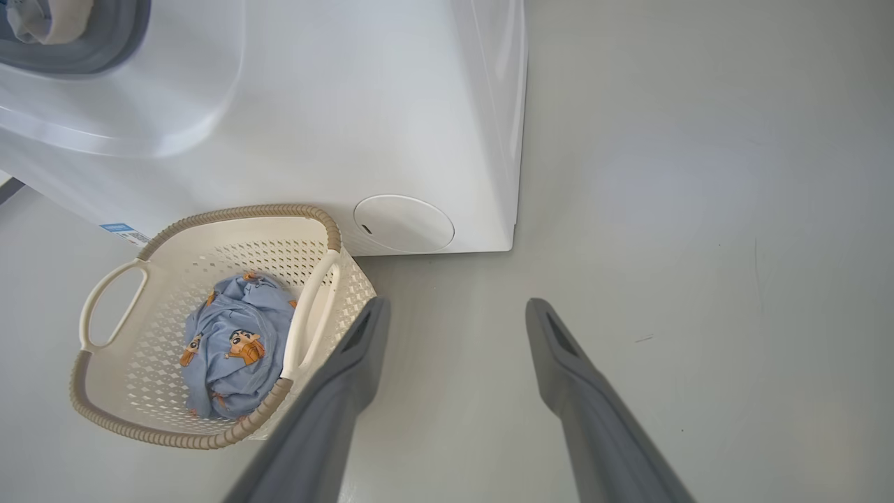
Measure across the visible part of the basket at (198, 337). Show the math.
Physical size ~ 24.0 cm
Edges: (124, 435), (301, 204)
Size in pixels = sqrt((301 - 124)**2 + (435 - 204)**2) = 291 px
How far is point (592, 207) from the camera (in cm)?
39.8
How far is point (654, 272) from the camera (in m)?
0.340
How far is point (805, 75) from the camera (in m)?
0.396
